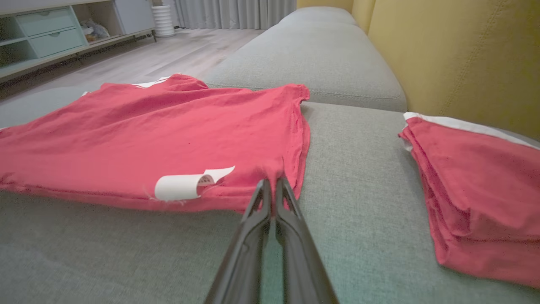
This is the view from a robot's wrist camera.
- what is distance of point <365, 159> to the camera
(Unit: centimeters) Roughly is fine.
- 22 centimeters
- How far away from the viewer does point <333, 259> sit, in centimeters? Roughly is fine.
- 14 centimeters
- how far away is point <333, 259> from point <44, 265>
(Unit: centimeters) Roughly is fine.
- 21 centimeters
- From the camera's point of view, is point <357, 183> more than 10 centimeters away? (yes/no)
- yes
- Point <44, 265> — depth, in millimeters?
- 144 millimeters
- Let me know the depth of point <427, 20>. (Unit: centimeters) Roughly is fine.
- 48 centimeters
